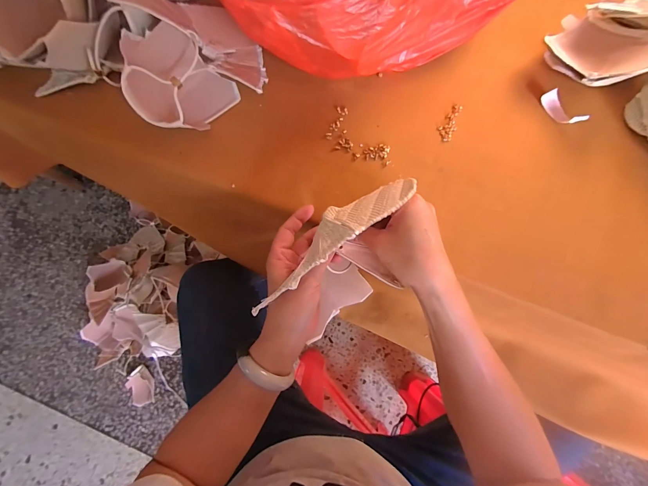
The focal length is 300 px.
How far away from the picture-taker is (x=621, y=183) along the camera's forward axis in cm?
36.4

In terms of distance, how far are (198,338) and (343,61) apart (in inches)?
17.41

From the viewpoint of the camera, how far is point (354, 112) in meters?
0.39

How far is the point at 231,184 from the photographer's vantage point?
0.37 m

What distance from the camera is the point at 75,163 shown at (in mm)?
588

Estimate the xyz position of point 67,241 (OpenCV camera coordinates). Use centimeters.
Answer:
(-90.6, -0.6, 105.6)

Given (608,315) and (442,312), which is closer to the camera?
(442,312)

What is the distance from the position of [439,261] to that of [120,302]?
3.444 ft

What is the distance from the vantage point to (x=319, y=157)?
381mm

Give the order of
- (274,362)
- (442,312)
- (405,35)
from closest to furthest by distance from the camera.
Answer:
(442,312), (274,362), (405,35)

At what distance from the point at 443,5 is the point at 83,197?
4.185 ft

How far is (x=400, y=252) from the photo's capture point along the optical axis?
0.914ft

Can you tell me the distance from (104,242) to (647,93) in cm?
140.3

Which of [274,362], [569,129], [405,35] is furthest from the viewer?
[569,129]

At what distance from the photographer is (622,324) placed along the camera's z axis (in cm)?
32.3

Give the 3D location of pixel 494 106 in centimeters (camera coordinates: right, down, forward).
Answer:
(22.3, -17.9, 39.0)

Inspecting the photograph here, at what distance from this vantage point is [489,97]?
0.39m

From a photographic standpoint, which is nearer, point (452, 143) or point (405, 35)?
point (405, 35)

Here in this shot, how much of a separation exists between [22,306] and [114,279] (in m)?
0.33

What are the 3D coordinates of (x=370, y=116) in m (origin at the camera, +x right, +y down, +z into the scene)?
(0.062, -0.167, 0.394)

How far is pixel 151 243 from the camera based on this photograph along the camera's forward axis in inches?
41.37

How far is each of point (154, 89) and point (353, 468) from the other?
518 mm

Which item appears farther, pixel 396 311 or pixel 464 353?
pixel 396 311
